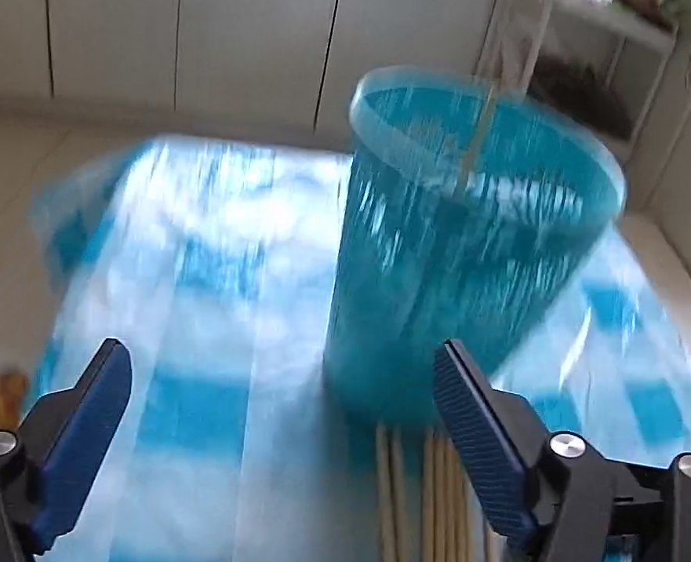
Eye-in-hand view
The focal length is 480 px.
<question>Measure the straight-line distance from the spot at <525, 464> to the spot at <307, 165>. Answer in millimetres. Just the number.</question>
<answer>388</answer>
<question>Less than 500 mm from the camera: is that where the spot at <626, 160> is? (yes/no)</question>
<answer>no</answer>
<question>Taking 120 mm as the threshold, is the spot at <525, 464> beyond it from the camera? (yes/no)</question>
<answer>no</answer>
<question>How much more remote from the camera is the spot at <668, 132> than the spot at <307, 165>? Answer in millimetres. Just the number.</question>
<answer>427</answer>
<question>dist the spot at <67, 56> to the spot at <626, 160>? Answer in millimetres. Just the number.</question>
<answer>1428</answer>
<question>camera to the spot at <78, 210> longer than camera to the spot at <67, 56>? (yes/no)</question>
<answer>no</answer>
